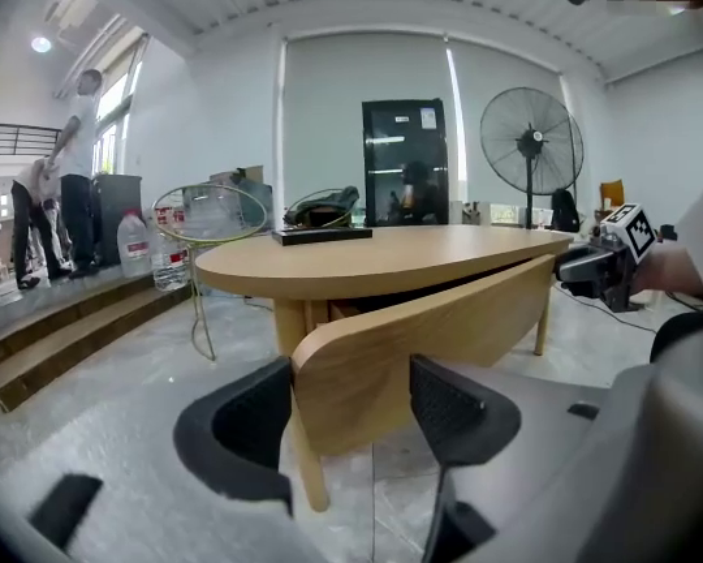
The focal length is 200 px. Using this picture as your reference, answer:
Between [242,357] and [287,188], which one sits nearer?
[242,357]

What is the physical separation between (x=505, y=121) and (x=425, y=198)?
40.63 inches

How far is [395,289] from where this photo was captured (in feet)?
0.443

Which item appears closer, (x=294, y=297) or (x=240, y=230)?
(x=294, y=297)

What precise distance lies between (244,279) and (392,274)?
0.105 meters

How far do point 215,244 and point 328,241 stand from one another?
61.4 centimetres

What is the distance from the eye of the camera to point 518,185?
1.031 meters

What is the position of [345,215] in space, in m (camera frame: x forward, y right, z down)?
(1.305, -0.041, -0.454)

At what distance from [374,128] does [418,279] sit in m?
0.930

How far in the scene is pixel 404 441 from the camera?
40.7cm

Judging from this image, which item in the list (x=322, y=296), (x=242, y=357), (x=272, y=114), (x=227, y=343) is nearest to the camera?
(x=322, y=296)

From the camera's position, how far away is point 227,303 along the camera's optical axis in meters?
1.214

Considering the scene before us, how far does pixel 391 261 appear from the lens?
0.161 m

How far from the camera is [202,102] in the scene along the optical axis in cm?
127.3

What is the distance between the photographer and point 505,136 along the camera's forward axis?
936mm

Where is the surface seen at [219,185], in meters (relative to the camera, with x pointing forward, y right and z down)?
(1.038, -0.861, -0.604)

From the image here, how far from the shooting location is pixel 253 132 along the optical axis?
139.3cm

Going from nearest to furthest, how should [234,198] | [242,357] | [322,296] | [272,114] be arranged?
1. [322,296]
2. [242,357]
3. [234,198]
4. [272,114]

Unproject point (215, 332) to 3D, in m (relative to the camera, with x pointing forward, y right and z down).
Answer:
(0.872, -0.683, 0.273)

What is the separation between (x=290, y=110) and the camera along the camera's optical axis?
1.483 m

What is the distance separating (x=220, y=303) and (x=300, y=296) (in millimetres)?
1401

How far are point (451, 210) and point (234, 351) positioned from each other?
1.820 meters

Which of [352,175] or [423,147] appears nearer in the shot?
[423,147]
